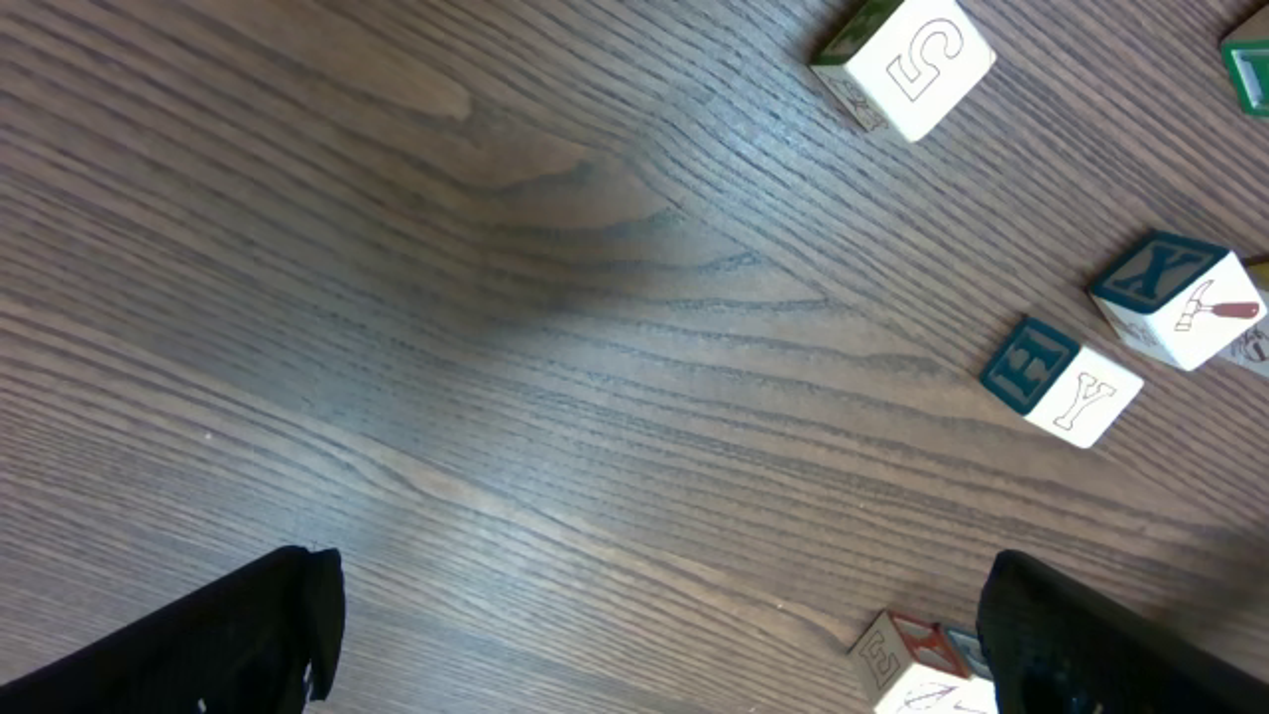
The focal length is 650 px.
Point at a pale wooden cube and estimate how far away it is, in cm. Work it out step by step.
Location: (1178, 300)
Edges: (1138, 244), (1219, 349)
Size in the image = √((1219 - 1138)² + (349 - 244)²) = 133 px
Physical size ≈ 4.3 cm
Depth = focal length · physical size / size in the image = 650 · 4.3 / 133 = 21.0 cm
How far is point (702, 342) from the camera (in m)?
0.225
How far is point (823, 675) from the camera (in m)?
0.301
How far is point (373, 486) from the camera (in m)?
0.235
